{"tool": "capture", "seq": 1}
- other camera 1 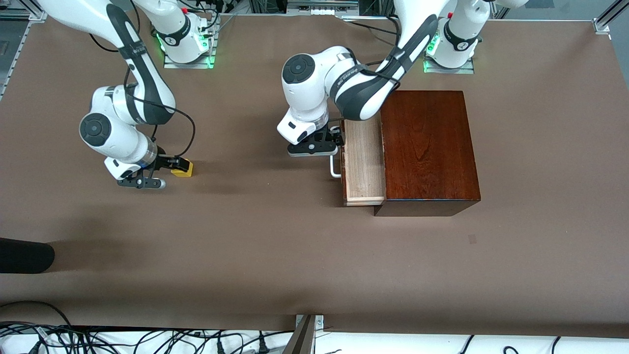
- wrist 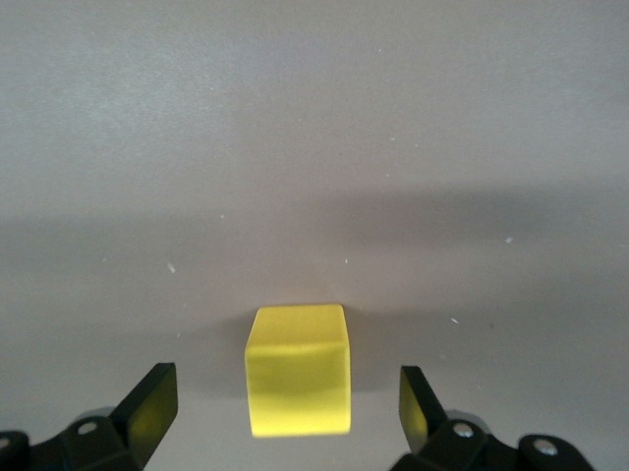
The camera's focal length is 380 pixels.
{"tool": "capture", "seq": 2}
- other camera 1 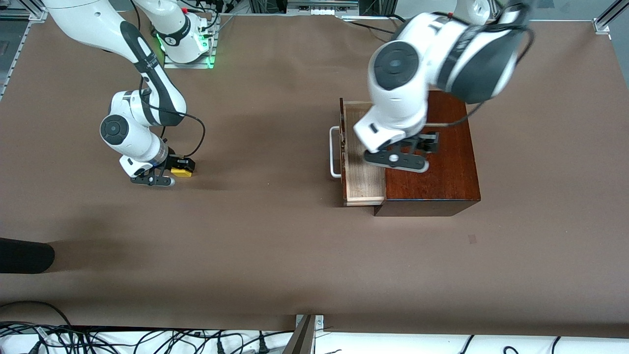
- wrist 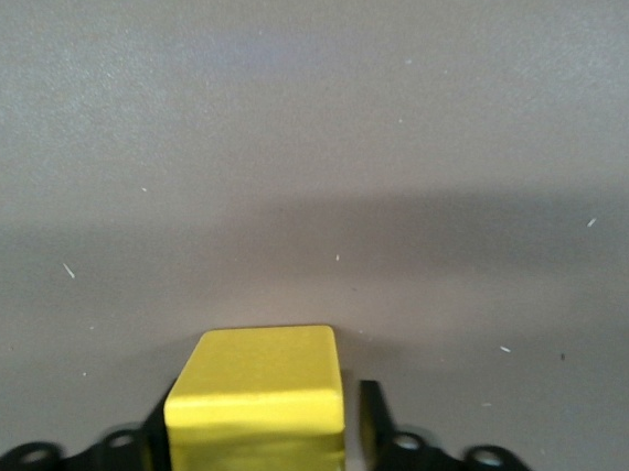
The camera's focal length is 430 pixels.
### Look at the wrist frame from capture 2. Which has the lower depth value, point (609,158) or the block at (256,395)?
The block at (256,395).

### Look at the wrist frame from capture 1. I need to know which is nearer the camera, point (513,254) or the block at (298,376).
The block at (298,376).

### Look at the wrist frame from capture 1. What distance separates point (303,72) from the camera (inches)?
7.6in.

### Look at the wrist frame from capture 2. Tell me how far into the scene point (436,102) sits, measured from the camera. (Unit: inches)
5.8in.

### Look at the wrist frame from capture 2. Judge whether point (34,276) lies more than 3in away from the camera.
Yep.

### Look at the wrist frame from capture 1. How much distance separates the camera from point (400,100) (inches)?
7.7in.

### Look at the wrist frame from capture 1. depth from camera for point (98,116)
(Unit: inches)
7.9in.

